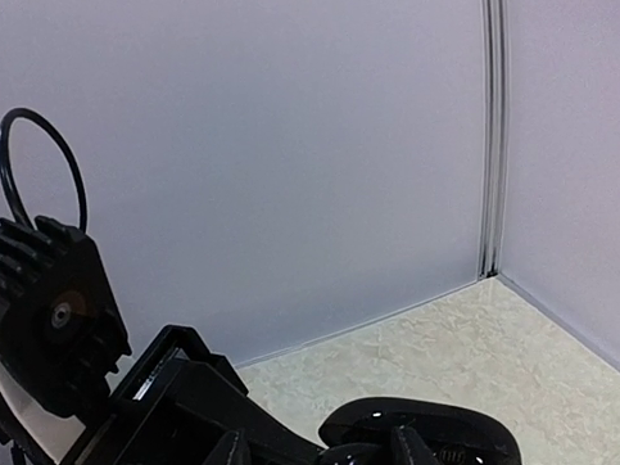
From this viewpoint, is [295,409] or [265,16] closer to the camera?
[265,16]

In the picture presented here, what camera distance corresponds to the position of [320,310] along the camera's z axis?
743mm

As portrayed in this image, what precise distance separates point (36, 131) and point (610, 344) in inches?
34.98

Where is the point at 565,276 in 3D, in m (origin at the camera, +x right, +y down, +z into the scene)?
(0.427, 0.076, 0.646)

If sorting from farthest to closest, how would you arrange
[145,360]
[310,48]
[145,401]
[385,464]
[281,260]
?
[281,260] → [310,48] → [145,360] → [145,401] → [385,464]

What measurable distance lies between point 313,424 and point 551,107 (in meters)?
0.582

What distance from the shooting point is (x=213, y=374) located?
0.145 meters

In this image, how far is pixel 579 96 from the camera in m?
0.529

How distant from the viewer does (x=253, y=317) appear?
0.703 metres

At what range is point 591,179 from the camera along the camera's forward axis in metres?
0.550

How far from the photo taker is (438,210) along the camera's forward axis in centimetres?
75.1

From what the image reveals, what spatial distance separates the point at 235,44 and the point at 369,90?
20.8cm

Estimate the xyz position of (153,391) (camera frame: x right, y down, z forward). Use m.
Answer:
(-0.054, 0.055, 0.139)

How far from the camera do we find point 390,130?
658 millimetres

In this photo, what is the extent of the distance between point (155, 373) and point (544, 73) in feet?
2.185

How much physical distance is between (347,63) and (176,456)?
56.4cm

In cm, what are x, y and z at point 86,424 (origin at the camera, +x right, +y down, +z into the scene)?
(-7.8, 6.7, 13.0)

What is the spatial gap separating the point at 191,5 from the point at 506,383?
0.666 m

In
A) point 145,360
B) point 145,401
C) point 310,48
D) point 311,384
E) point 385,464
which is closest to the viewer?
point 385,464

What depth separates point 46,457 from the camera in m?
0.155

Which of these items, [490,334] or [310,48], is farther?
[490,334]

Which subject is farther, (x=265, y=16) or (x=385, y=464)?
(x=265, y=16)

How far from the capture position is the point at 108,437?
4.95 inches
